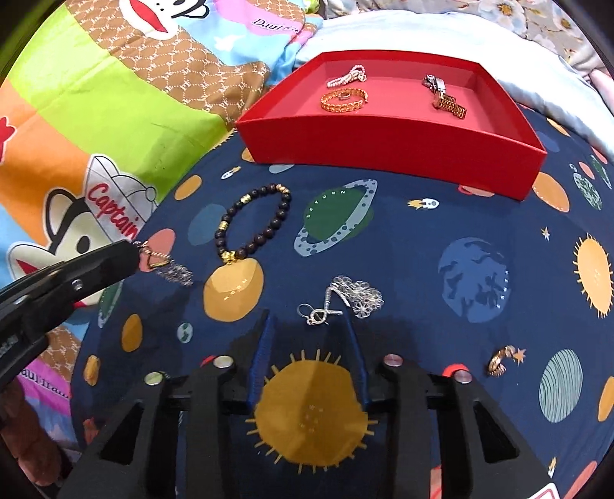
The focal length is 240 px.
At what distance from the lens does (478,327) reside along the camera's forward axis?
0.103m

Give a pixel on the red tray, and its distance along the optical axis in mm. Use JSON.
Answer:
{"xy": [392, 142], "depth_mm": 141}

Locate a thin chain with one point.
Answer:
(165, 267)

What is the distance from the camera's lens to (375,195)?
15.9 centimetres

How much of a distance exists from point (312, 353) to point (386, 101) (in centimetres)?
27.5

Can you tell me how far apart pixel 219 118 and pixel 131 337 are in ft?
0.927

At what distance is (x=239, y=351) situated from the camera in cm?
8.2

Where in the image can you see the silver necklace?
[345,298]

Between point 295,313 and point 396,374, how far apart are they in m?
0.077

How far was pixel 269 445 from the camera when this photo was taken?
0.100 meters

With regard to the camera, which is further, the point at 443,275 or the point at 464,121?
the point at 464,121

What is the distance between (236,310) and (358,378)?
9.5 cm

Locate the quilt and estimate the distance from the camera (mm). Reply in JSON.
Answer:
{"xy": [422, 238], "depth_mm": 136}

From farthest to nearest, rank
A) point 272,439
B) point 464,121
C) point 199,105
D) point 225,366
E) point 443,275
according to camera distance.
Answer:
point 199,105 → point 464,121 → point 443,275 → point 272,439 → point 225,366

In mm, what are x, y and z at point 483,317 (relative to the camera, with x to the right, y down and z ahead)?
(99, 33, 104)

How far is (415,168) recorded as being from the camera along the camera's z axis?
0.500ft

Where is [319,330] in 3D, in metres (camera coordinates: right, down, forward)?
(0.006, 0.040, 0.127)

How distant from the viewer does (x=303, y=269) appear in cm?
14.7

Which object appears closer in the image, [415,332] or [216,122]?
[415,332]

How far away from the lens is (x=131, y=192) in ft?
0.677

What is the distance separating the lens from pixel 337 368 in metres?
0.114
